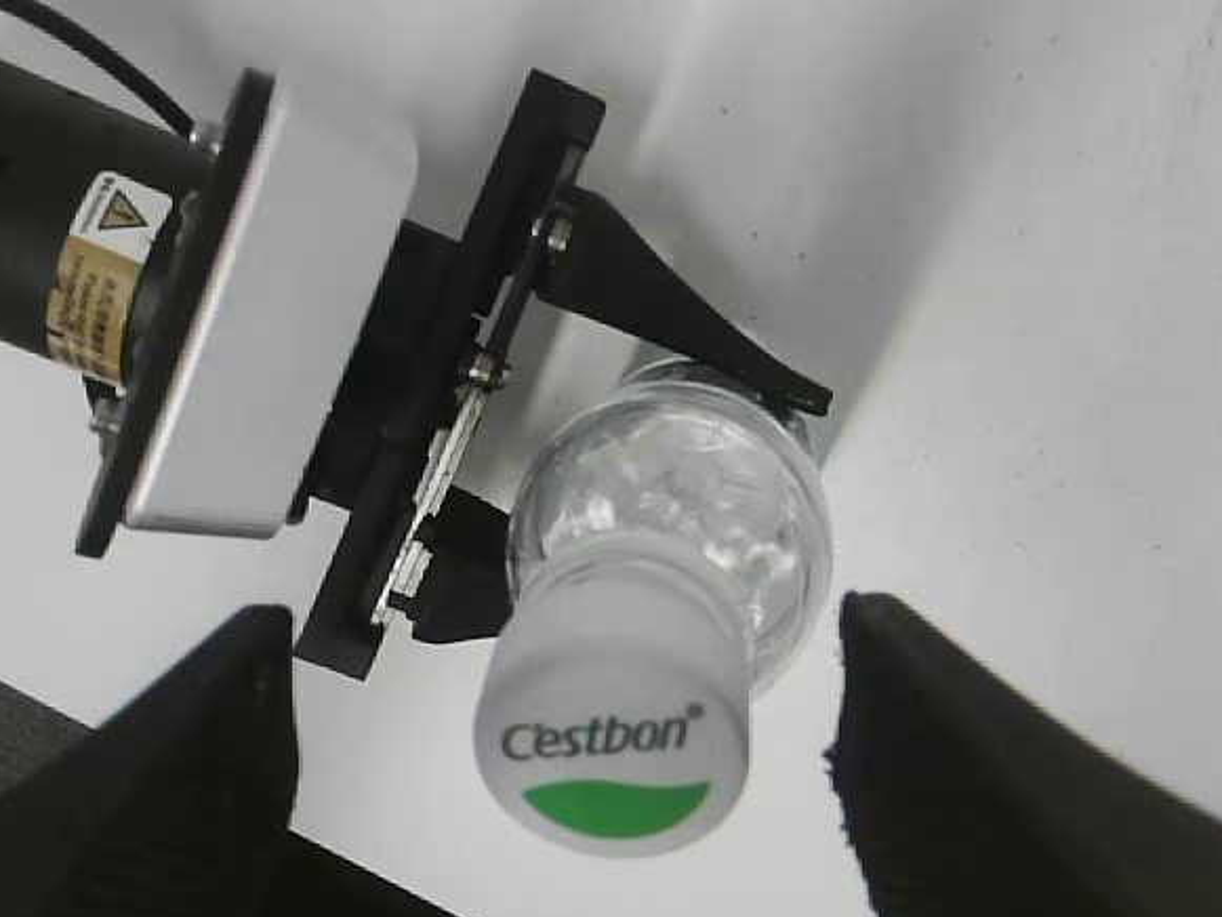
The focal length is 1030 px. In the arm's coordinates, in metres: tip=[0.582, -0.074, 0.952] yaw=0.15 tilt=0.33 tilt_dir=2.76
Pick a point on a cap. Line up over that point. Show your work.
Cap: pixel (617, 728)
Going straight down, the gripper lands at: (567, 682)
Gap right in the picture ≈ 0.008 m
Gap up in the picture ≈ -0.001 m
Picture right, in the arm's axes = (cos(yaw), sin(yaw)) = (cos(0.15), sin(0.15)) = (0.989, 0.149)
Picture up, in the arm's axes = (-sin(yaw), cos(yaw)) = (-0.149, 0.989)
Move = gap right × picture right + gap up × picture up = 0.008 × (0.989, 0.149) + (-0.001) × (-0.149, 0.989) = (0.008, 0.000) m
New position = tip + move = (0.582, -0.074) + (0.008, 0.000) = (0.590, -0.074) m
Length of the move = √(0.008² + 0.000²) = 0.008 m
Lined up before moving (within 0.02 m)? 0.008 < 0.02, so yes
